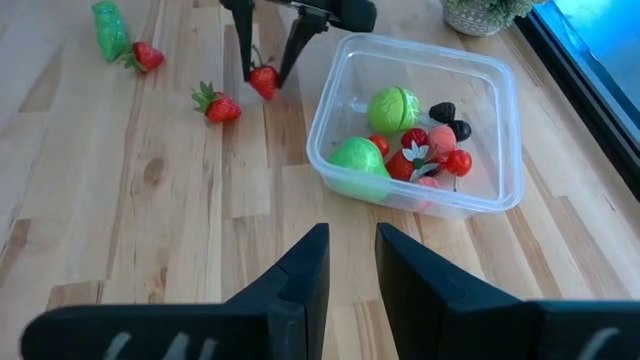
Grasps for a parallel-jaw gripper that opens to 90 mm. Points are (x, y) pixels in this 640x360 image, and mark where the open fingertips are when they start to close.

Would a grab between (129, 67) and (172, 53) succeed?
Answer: Yes

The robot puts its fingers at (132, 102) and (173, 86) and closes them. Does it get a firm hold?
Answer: No

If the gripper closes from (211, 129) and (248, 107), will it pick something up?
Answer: No

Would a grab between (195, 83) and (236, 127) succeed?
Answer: Yes

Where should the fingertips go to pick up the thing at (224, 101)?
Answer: [[190, 83], [244, 126]]

